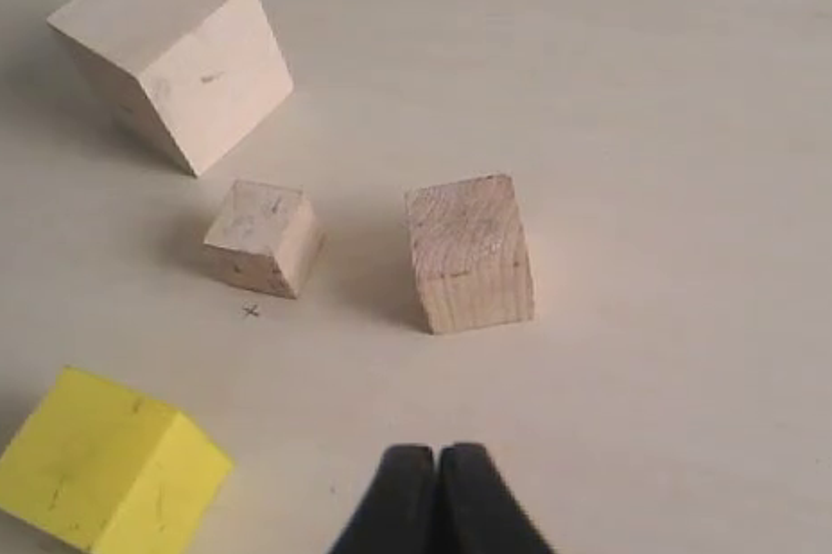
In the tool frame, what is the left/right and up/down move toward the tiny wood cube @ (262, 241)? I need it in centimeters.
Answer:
7.3 centimetres to the left, 5.8 centimetres down
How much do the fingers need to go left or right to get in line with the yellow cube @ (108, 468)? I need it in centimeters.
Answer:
12.0 centimetres to the left
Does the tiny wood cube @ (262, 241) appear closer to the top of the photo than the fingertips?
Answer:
Yes
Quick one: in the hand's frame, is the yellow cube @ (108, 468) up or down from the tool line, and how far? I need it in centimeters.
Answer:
11.8 centimetres down
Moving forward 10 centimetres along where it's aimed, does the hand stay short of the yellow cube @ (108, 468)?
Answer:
Yes
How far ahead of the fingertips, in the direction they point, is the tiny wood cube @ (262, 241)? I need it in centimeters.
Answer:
~28.7 centimetres
